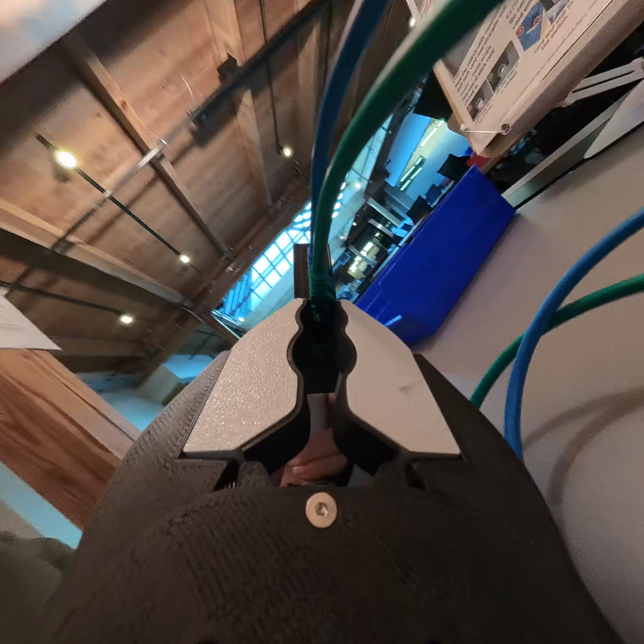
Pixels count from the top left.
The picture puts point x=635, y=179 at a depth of 0.7 feet.
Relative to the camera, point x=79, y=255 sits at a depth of 8.9 feet.
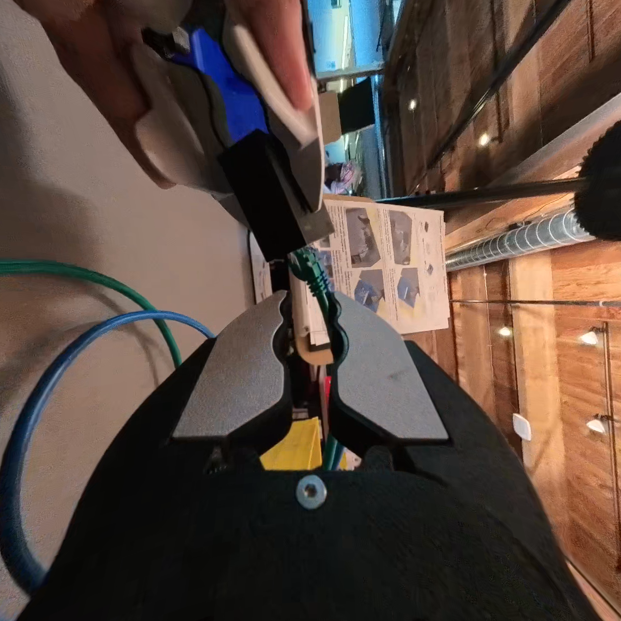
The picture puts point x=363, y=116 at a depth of 5.6 feet.
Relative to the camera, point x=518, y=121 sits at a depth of 9.8 feet.
